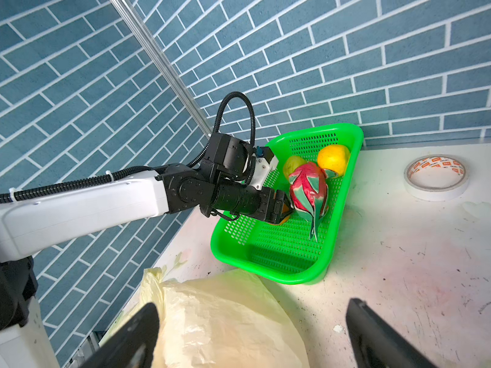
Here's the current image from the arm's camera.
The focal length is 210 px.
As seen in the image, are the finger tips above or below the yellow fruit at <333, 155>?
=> Below.
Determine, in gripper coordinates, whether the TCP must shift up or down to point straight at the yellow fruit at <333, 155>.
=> Down.
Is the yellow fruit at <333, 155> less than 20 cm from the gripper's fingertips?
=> No.
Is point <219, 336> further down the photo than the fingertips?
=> Yes.
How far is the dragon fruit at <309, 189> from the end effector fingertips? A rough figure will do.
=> Around 36 cm.
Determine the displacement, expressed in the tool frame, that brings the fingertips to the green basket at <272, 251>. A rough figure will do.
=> Right by 6 cm, then down by 24 cm, then forward by 31 cm.
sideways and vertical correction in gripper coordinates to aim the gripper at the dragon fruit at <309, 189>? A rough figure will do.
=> Right by 13 cm, then down by 10 cm.
